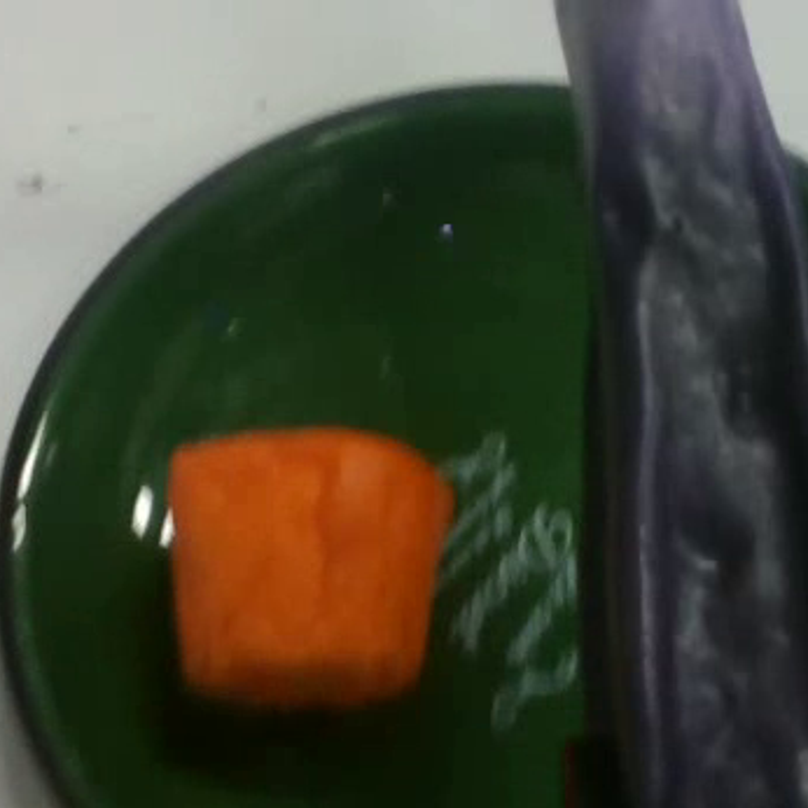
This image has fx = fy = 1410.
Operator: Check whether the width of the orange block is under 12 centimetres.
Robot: Yes
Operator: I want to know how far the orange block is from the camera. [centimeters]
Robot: 27.7
